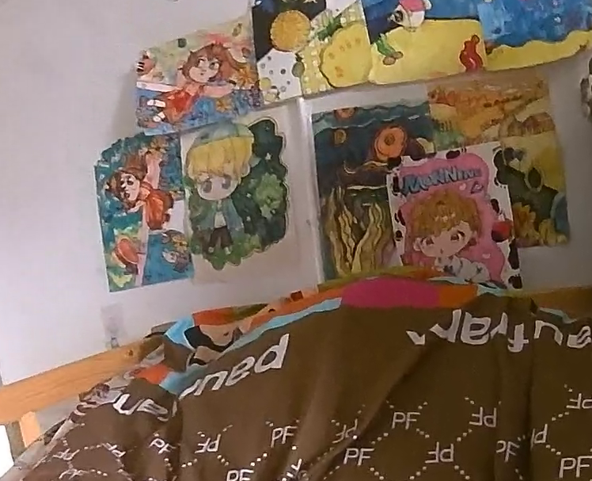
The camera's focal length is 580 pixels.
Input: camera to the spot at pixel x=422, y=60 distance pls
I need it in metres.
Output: 1.219
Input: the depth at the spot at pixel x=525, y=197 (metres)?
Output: 1.151
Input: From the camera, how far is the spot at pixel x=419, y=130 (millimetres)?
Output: 1220
